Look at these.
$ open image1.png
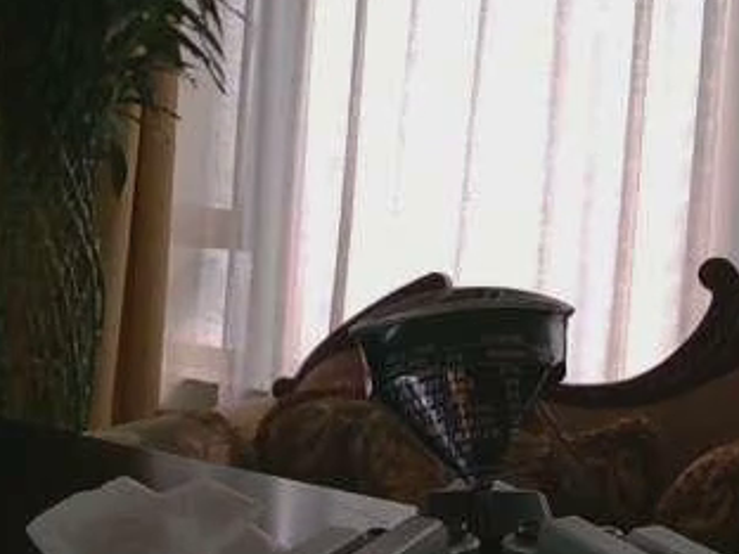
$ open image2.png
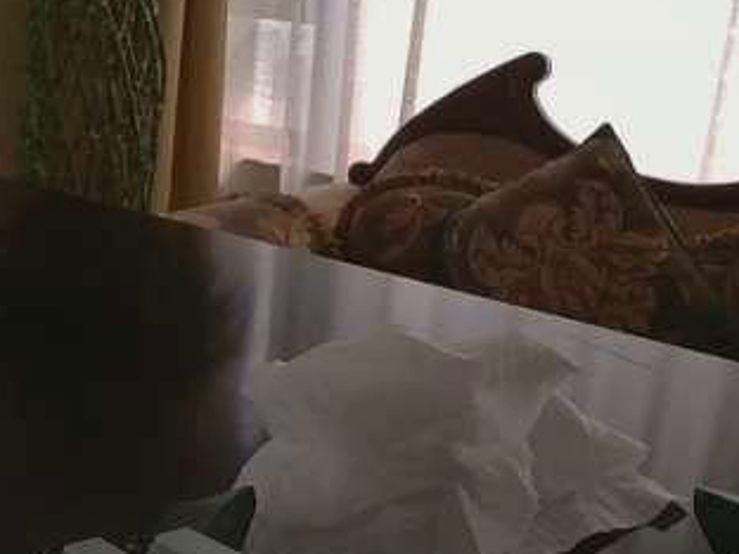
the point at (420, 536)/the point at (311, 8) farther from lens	point at (311, 8)
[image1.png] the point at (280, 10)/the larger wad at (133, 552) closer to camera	larger wad at (133, 552)
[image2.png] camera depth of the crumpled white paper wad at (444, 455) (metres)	0.21
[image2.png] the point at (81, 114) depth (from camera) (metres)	2.07
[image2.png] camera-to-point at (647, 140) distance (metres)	2.12
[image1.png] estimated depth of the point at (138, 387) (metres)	2.79
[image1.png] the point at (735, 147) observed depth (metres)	2.12
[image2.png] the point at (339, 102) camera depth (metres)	2.49
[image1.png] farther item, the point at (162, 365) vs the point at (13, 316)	point at (162, 365)
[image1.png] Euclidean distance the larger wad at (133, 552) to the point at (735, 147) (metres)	2.05
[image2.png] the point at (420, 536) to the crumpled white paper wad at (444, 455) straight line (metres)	0.02
